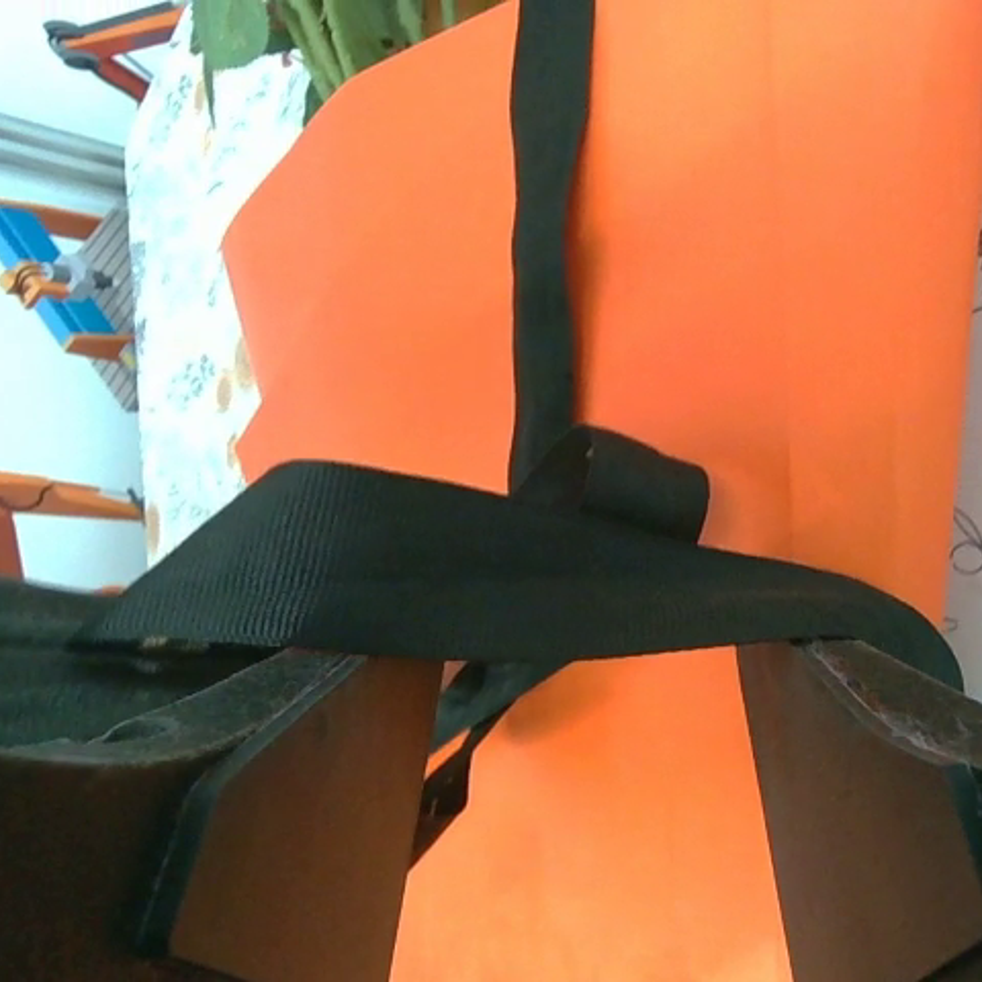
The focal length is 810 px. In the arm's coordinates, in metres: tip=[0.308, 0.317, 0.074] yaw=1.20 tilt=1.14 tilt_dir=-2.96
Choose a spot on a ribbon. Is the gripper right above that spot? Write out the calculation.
Ribbon: at (514, 571)
Spot straight below the gripper: (588, 591)
Offset right in the image: about 0.022 m (measured in the arm's xy plane; from this camera angle, the point appears left of the landing spot)
Offset up in the image: about 0.006 m
Image right, in the arm's axes = (cos(yaw), sin(yaw)) = (cos(1.20), sin(1.20)) = (0.362, 0.932)
Image up, in the arm's axes = (-sin(yaw), cos(yaw)) = (-0.932, 0.362)
Move = offset right * image right + offset up * image up = 0.022 * (0.362, 0.932) + 0.006 * (-0.932, 0.362) = (0.002, 0.023) m
Goal = tip + move = (0.308, 0.317) + (0.002, 0.023) = (0.310, 0.340) m
Length of the move = sqrt(0.002^2 + 0.023^2) = 0.023 m
Lined up (within 0.02 m)? 0.023 >= 0.02, so no
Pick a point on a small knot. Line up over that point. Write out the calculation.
Small knot: at (635, 481)
Spot straight below the gripper: (588, 591)
Offset right in the image: about 0.007 m
Offset up in the image: about 0.020 m
Image right, in the arm's axes = (cos(yaw), sin(yaw)) = (cos(1.20), sin(1.20)) = (0.362, 0.932)
Image up, in the arm's axes = (-sin(yaw), cos(yaw)) = (-0.932, 0.362)
Move = offset right * image right + offset up * image up = 0.007 * (0.362, 0.932) + 0.020 * (-0.932, 0.362) = (-0.016, 0.014) m
Goal = tip + move = (0.308, 0.317) + (-0.016, 0.014) = (0.292, 0.331) m
Length of the move = sqrt((-0.016)^2 + 0.014^2) = 0.021 m
Already lined up (within 0.02 m)? 0.021 >= 0.02, so no
